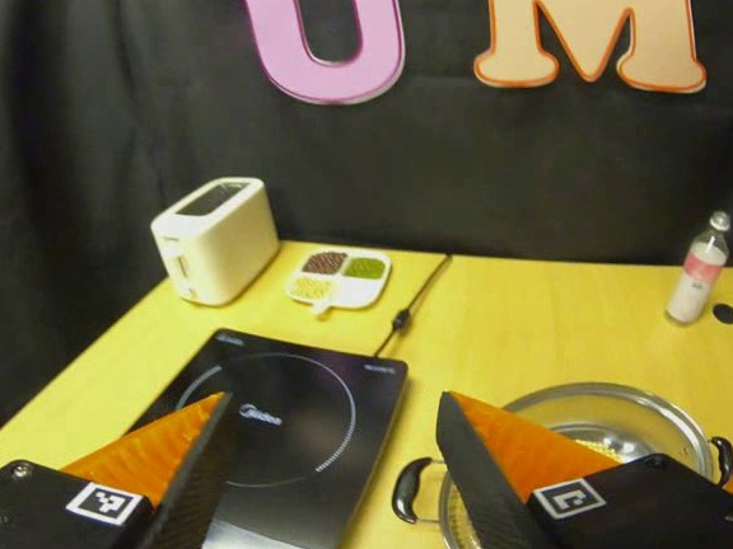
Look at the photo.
* **estimated 3D distance, the black induction cooktop at pixel (294,404) to the white toaster at pixel (214,235) (inches):** 12
* **the white toaster at pixel (214,235) z distance from camera (inches):** 22
* **true distance the spot at pixel (50,3) to the spot at pixel (195,155) (inches):** 20
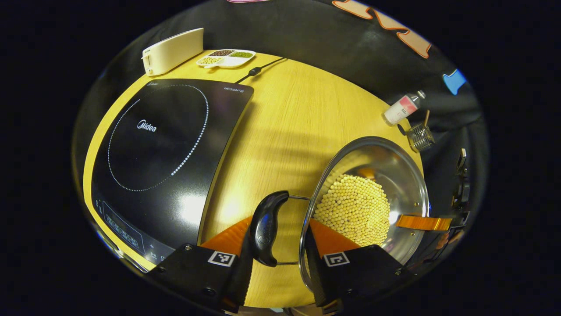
* **estimated 3D distance, the spot at pixel (224,238) to the spot at pixel (294,119) (inches):** 9
* **the wooden table at pixel (298,114) z distance from camera (inches):** 10
* **true distance the wooden table at pixel (298,114) to the steel pot at pixel (394,175) (inches):** 9
